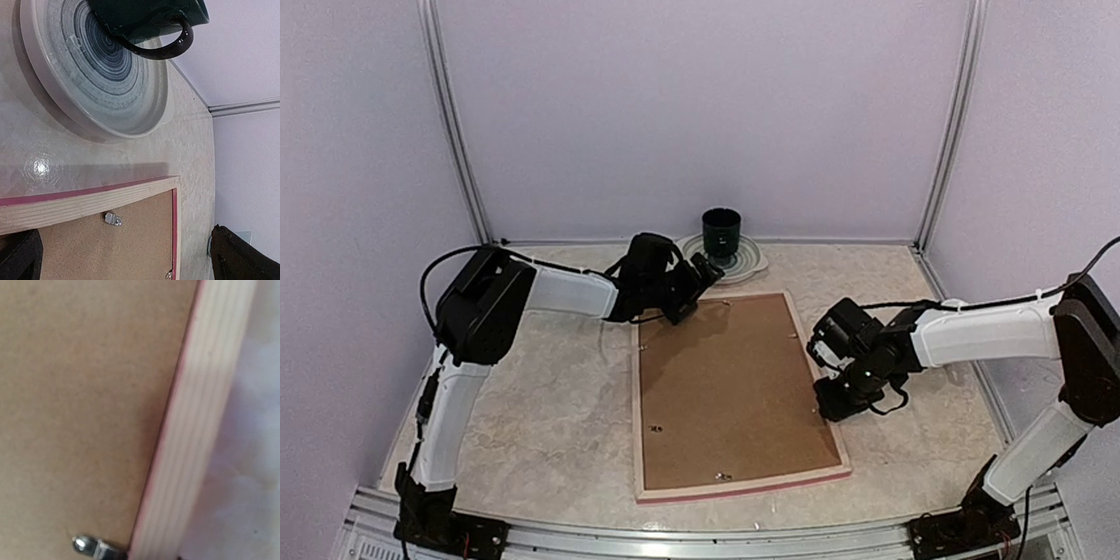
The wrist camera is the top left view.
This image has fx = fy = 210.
The depth of the surface at (x=241, y=81) is 46.6 cm.
The camera sees the surface at (x=91, y=56) at a depth of 15.1 cm.
The direct distance between the small metal clip at pixel (x=113, y=219) and the surface at (x=216, y=66) works out to 38.1 cm.
The distance from the camera to the small metal clip at pixel (x=113, y=219) minus the distance to the surface at (x=69, y=61) comes out to 2.0 cm.
Looking through the camera, the surface at (x=216, y=66) is about 40.3 cm away.
The surface at (x=18, y=165) has a depth from the camera of 10.2 cm.
The estimated depth of the surface at (x=162, y=272) from the camera is 21.6 cm.
